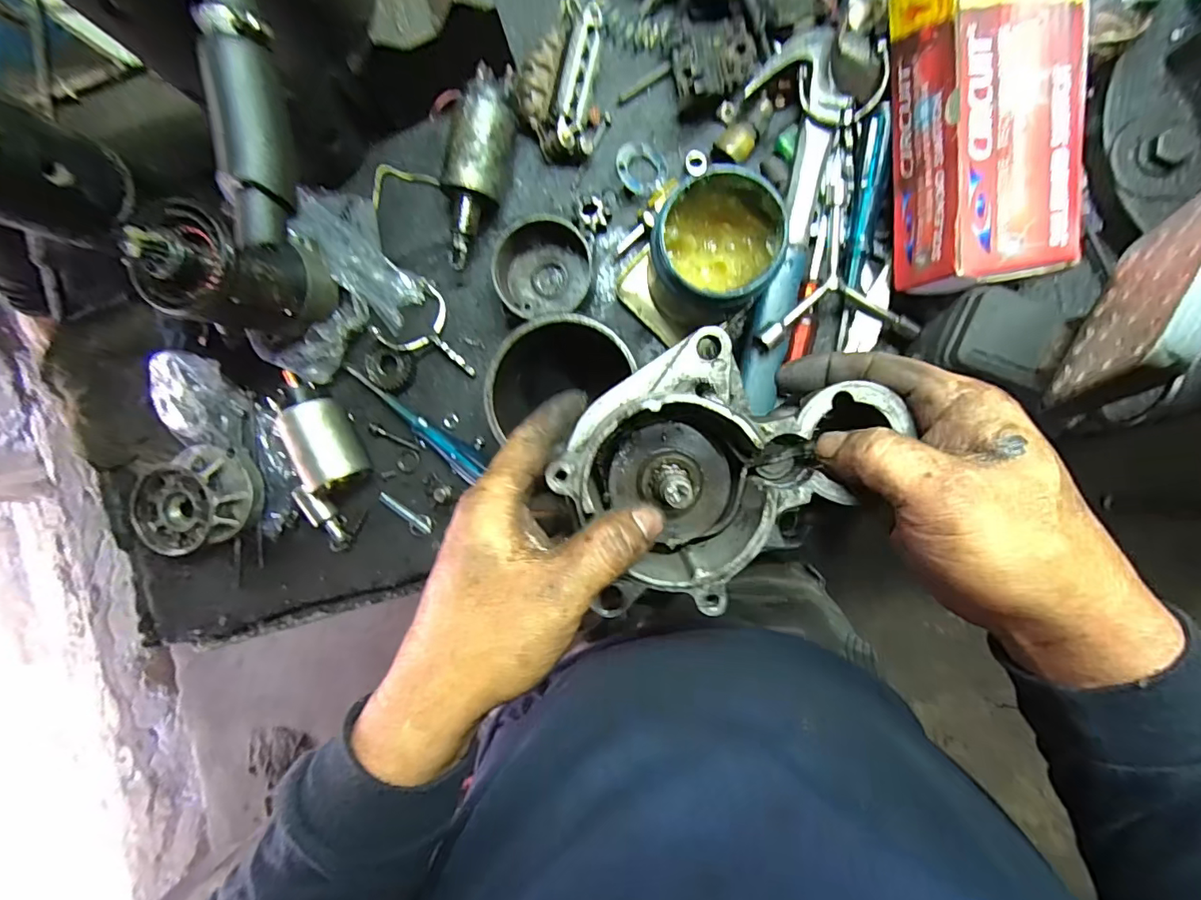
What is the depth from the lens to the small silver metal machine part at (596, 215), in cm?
43.8
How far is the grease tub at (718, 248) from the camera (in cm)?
39.6
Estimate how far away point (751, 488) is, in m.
0.223
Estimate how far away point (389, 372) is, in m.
0.467
